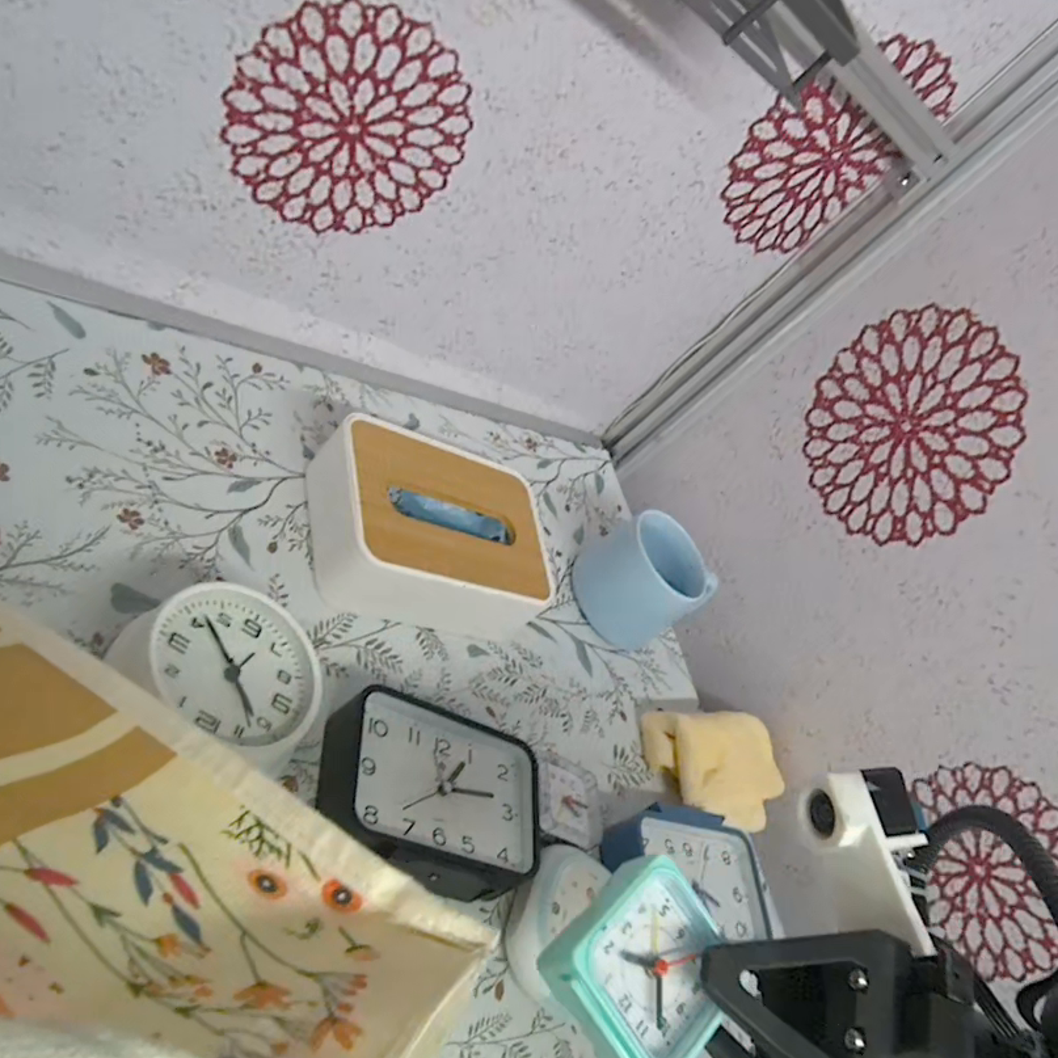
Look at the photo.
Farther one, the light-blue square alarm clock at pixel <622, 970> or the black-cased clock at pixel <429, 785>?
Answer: the black-cased clock
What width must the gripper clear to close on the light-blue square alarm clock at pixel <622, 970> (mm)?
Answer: 65 millimeters
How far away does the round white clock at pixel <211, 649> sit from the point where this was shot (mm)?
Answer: 493 millimeters
